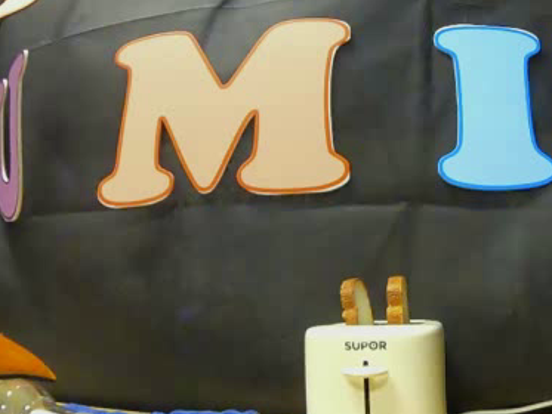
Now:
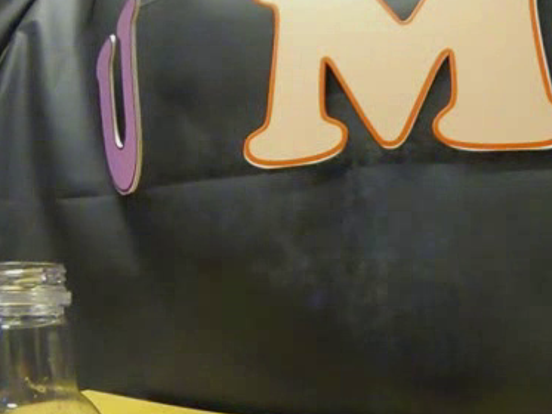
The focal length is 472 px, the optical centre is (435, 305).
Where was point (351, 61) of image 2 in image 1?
[180, 119]
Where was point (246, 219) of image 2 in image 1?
[99, 246]
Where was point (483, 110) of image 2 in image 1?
[276, 161]
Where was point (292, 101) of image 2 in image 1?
[134, 152]
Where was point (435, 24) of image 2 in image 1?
[248, 87]
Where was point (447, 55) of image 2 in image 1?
[253, 115]
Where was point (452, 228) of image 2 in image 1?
[247, 255]
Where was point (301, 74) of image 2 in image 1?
[142, 130]
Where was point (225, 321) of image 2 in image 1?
[84, 328]
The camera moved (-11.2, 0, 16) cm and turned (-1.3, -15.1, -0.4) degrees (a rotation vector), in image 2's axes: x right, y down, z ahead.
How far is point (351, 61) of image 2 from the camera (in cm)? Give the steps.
Same point in image 1: (180, 119)
Lens distortion: too large to triangulate
Estimated depth ≈ 49.8 cm
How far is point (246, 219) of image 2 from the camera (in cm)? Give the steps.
Same point in image 1: (99, 246)
Lens distortion: too large to triangulate
Estimated depth ≈ 55.1 cm
